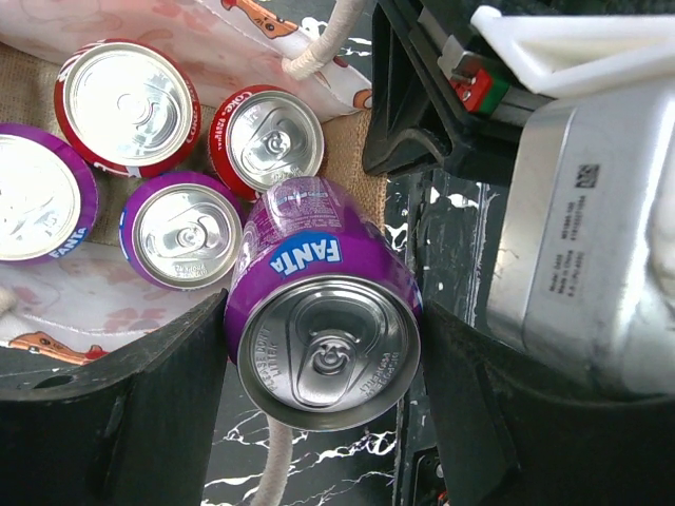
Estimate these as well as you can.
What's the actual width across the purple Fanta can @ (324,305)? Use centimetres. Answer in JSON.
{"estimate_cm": 5.7}

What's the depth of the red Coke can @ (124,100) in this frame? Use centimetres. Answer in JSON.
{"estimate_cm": 18.7}

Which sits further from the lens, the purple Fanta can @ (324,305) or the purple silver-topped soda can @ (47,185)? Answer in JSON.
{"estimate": "purple silver-topped soda can"}

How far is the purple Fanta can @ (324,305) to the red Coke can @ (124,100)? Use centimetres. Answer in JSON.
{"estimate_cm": 14.5}

